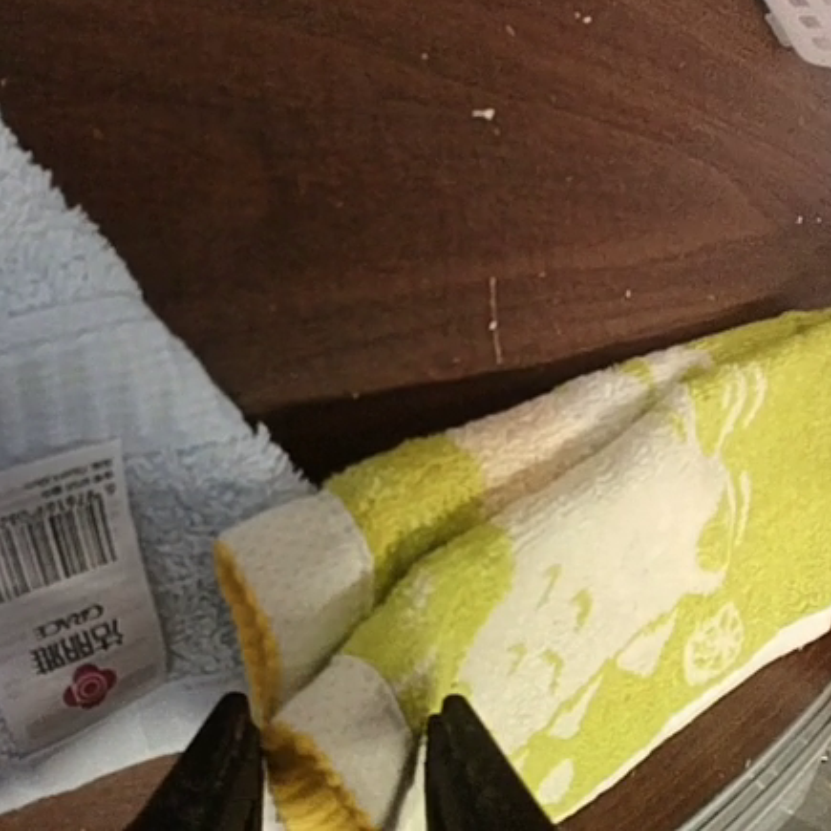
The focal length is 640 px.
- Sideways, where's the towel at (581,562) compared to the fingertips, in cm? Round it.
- 5 centimeters right.
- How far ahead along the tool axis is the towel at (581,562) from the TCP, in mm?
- Something like 35 millimeters.
